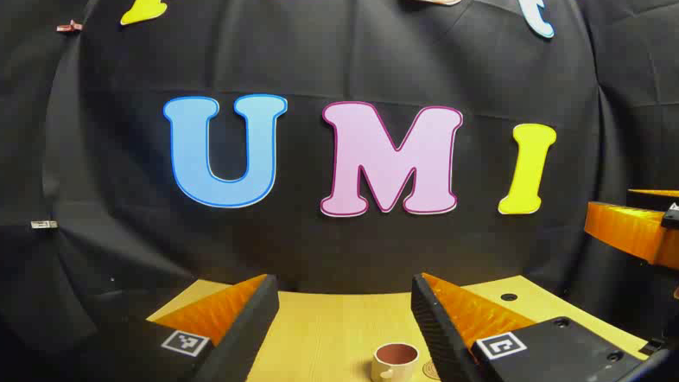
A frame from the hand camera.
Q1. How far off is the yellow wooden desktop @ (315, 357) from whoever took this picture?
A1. 19.2 in

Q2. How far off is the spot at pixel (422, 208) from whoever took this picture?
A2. 27.7 in

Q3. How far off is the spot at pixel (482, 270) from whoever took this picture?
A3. 29.7 in

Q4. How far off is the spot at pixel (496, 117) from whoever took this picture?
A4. 25.7 in

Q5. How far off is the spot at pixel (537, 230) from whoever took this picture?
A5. 28.8 in

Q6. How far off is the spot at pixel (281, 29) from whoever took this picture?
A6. 23.2 in

